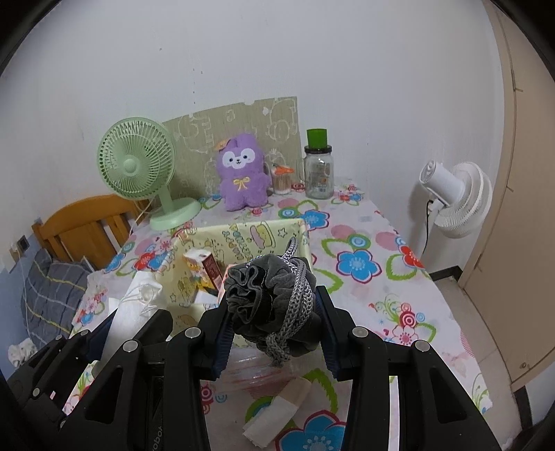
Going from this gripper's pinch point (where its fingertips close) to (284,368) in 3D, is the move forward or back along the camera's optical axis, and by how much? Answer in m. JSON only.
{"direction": "forward", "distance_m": 0.095}

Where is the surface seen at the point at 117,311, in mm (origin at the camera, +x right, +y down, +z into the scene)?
(-110, 51, 112)

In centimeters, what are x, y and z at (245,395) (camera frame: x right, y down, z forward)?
(-3.6, 18.5, 19.9)

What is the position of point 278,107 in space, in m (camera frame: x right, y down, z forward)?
(0.009, -0.383, 0.547)

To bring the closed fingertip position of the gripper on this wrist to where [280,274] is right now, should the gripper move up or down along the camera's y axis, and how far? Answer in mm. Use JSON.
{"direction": "up", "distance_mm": 22}

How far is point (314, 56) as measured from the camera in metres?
0.449

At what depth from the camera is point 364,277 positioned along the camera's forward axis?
0.327m

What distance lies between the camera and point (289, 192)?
2.042 ft

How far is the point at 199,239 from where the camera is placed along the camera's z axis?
0.329 m

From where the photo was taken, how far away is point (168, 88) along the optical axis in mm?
472

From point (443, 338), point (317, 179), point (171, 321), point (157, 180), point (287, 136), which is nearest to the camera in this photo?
point (171, 321)

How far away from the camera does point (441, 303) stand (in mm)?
251

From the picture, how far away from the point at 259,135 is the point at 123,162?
0.394 metres

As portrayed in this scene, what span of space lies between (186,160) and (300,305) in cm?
67.5

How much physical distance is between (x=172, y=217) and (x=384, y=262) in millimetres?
534

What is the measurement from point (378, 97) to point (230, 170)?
52.7 cm

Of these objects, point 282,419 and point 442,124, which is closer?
point 282,419

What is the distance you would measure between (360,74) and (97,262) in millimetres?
1349

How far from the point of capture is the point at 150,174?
0.420 meters

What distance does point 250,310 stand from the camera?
81 millimetres

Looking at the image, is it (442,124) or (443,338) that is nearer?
(443,338)

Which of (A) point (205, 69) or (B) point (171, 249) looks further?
(A) point (205, 69)

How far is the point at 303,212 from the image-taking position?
0.521 meters

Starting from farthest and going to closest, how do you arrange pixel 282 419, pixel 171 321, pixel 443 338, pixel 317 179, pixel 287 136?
pixel 287 136 → pixel 317 179 → pixel 443 338 → pixel 282 419 → pixel 171 321

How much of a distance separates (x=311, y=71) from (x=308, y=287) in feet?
2.123

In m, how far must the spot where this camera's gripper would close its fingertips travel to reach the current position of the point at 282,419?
0.153

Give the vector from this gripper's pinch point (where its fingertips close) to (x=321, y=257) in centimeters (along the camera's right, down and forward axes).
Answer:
(8.1, 0.0, 25.0)
